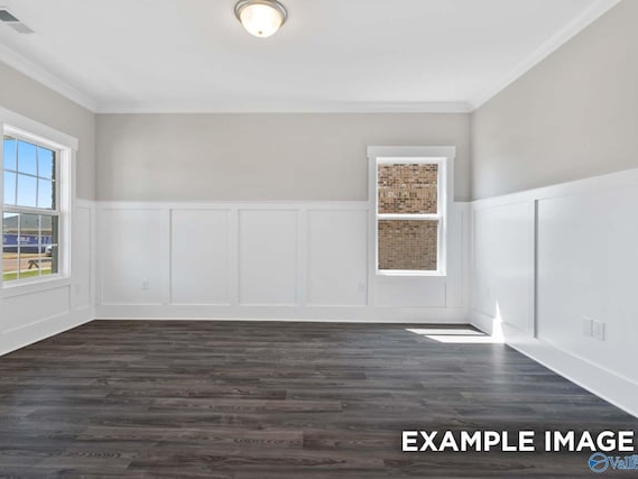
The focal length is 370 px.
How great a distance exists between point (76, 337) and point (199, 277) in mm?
1385

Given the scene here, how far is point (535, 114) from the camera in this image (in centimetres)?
329

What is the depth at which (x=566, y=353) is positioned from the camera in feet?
9.21

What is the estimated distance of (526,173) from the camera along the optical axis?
340 centimetres

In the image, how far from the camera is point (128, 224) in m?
4.43

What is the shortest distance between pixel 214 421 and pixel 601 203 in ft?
9.00

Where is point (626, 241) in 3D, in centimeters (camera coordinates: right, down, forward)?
(183, 1, 229)

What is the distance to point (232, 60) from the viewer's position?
330 centimetres

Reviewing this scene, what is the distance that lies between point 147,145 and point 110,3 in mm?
2130

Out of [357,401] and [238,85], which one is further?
[238,85]

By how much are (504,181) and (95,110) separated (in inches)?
186

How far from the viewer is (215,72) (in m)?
3.55

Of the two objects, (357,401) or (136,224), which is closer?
(357,401)

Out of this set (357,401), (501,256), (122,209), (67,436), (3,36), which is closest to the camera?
(67,436)

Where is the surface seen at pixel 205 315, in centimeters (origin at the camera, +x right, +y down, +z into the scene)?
(-139, 93, 446)

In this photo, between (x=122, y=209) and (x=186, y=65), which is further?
(x=122, y=209)

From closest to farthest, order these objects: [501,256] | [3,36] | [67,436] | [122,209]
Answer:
[67,436] → [3,36] → [501,256] → [122,209]

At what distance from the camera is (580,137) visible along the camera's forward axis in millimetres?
2738

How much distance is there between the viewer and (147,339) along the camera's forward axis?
142 inches

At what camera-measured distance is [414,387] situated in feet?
8.34

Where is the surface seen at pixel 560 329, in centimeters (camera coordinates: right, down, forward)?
(183, 68, 289)

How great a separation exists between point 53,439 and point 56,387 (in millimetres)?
738

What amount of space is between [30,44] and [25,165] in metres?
1.14
